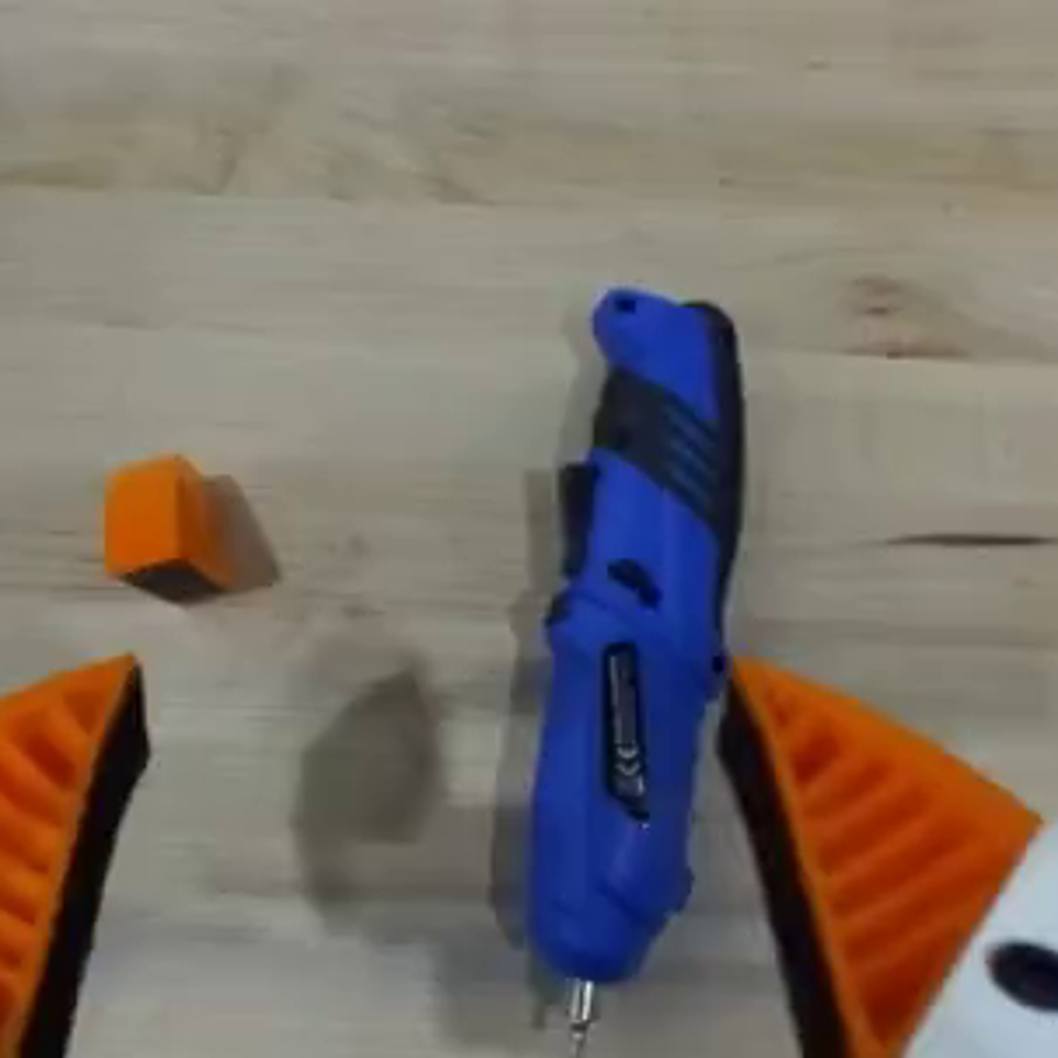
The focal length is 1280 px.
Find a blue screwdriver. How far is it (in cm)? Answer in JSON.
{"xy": [651, 490], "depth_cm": 38.1}
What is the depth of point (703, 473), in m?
0.381
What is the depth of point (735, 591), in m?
0.418
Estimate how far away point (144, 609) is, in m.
0.422
